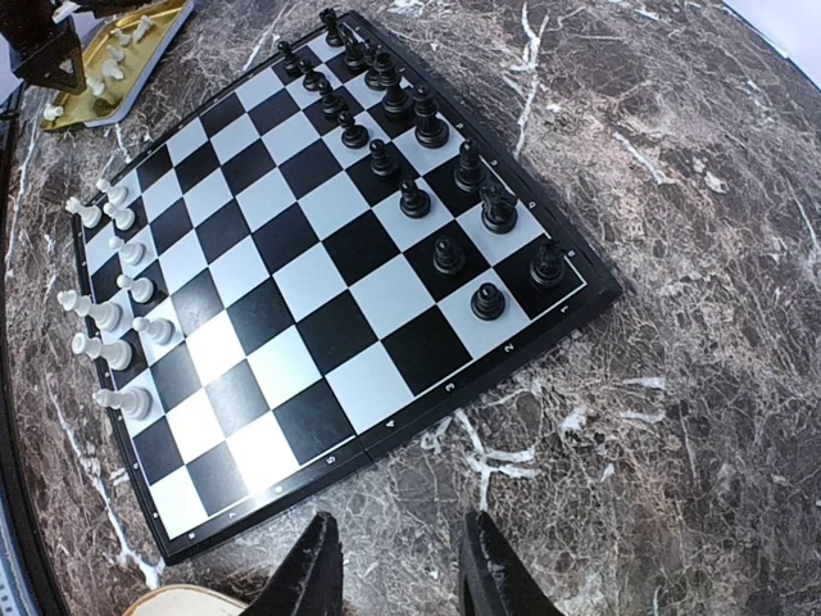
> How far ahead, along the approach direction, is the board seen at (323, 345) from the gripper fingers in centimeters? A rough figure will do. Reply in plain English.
12 centimetres from the fingertips.
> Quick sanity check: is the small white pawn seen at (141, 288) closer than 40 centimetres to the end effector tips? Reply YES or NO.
YES
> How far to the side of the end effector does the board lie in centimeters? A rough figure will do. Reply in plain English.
4 centimetres to the left.
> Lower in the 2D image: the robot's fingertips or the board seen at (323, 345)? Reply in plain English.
The robot's fingertips are lower in the 2D image.
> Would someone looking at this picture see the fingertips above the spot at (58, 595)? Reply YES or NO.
YES.
